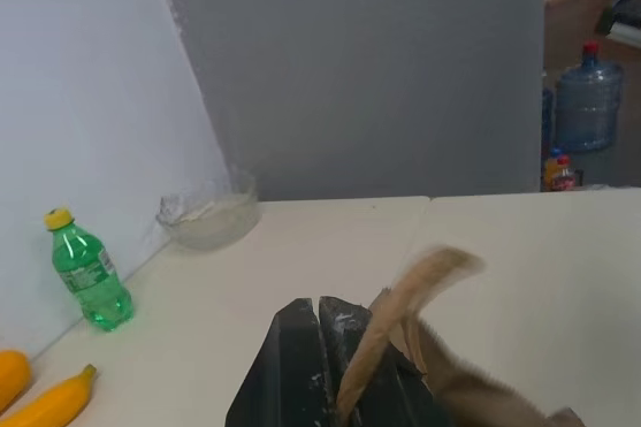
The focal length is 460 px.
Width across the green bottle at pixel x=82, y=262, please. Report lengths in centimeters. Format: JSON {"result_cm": 6.0}
